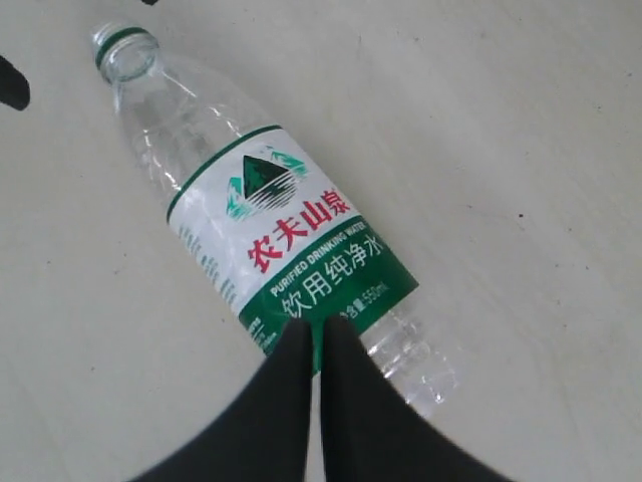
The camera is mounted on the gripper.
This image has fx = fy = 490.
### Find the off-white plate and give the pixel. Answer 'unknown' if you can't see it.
unknown

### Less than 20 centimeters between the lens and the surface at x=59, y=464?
No

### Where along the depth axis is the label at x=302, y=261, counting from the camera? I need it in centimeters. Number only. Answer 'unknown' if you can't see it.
18.4

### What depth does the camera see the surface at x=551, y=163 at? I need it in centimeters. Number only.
22.6

